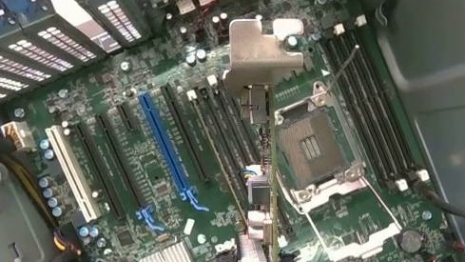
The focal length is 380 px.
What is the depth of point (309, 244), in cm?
33.4
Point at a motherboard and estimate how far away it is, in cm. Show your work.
Location: (147, 151)
Edge pixels: (79, 235), (394, 90)
Apparent size = √((394 − 79)² + (235 − 90)²) = 347 px
Actual size ≈ 30.5 cm
Distance = focal length × actual size ÷ apparent size = 380 × 30.5 ÷ 347 = 33.4 cm
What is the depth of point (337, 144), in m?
0.331
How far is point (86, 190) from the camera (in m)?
0.318
